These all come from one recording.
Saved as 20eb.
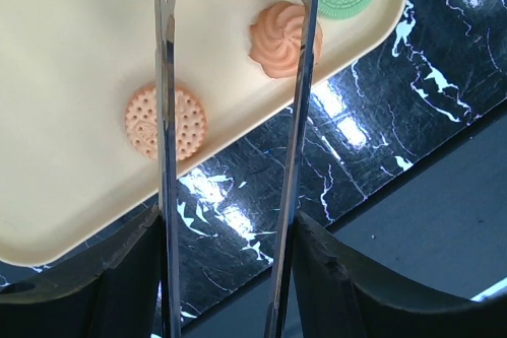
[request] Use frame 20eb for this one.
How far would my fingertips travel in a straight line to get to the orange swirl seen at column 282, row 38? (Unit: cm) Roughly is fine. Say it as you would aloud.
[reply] Eleven centimetres.
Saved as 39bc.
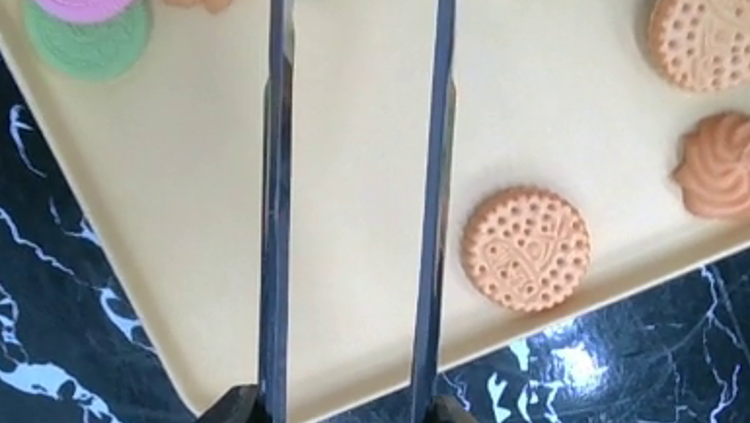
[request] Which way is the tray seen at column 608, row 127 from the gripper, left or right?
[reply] Right.
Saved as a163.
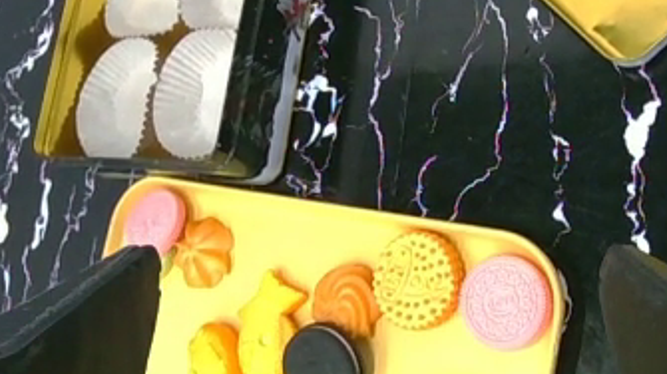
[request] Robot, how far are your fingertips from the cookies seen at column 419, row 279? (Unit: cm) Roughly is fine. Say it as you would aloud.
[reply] Twenty-four centimetres.
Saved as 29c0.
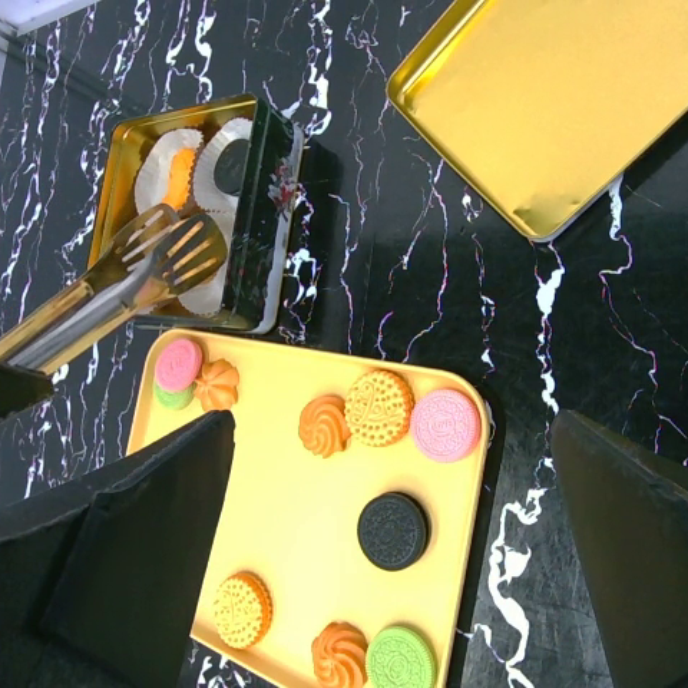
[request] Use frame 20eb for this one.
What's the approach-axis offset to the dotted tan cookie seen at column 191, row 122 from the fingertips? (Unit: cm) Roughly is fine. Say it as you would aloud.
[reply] Nine centimetres.
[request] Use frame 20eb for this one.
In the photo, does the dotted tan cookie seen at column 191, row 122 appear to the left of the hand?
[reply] Yes.
